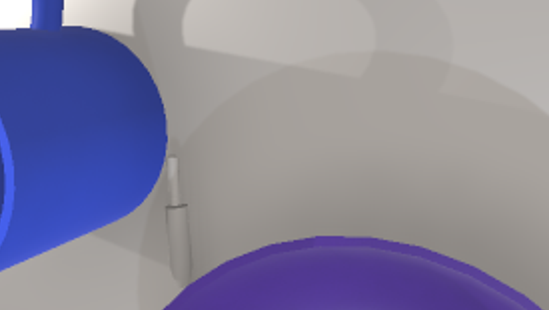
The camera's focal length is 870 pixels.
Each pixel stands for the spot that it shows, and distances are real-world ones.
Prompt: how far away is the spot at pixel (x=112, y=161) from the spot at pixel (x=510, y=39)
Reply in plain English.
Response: The distance is about 13.1 centimetres.

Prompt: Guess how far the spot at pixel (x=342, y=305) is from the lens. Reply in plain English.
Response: About 28.9 centimetres from the camera.

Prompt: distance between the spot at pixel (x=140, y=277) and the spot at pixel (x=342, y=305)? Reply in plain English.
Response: Close to 8.2 centimetres.

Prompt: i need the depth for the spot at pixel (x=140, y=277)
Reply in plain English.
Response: 33.0 centimetres or so.

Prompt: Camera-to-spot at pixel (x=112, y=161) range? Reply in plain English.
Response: 28.6 centimetres or so.

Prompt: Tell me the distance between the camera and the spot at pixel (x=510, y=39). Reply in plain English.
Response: Maybe 26.3 centimetres.

